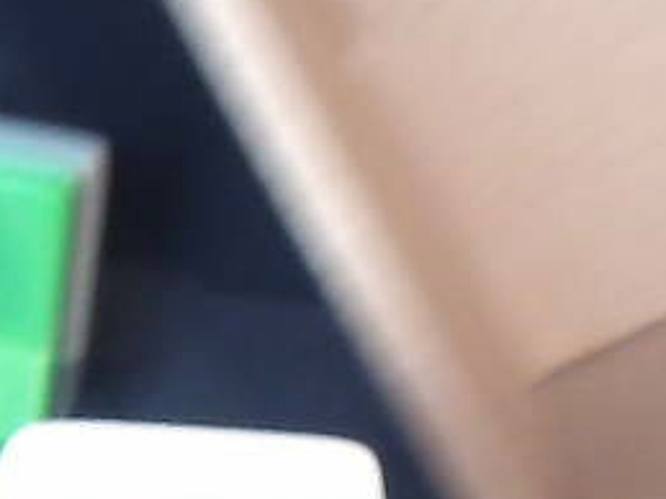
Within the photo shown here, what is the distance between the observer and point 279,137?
168mm

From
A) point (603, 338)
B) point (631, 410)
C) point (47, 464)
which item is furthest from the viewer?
point (603, 338)

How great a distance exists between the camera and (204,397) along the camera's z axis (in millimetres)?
193

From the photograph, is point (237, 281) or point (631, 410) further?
point (237, 281)

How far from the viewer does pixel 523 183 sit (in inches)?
6.98

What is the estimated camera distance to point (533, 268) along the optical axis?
0.595 feet

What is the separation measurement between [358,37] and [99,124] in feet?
0.139

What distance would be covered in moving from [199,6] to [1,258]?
0.047m

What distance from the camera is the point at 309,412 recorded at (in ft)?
0.632

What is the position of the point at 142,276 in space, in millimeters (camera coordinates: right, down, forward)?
(-31, 4, 187)

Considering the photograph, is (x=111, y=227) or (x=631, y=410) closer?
(x=631, y=410)

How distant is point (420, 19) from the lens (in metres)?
0.170

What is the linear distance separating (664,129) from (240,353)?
2.93 inches

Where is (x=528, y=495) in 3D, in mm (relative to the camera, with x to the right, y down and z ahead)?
(22, 27, 131)

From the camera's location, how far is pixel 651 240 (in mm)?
179

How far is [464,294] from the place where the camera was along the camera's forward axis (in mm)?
182

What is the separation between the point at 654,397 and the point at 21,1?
0.356 ft

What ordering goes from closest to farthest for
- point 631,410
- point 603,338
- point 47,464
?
1. point 47,464
2. point 631,410
3. point 603,338

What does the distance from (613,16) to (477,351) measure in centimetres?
5.4

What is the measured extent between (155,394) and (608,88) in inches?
3.43

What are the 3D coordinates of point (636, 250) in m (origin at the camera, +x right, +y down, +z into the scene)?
(0.046, 0.000, 0.180)

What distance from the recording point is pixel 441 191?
178 mm

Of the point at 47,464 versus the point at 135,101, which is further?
the point at 135,101
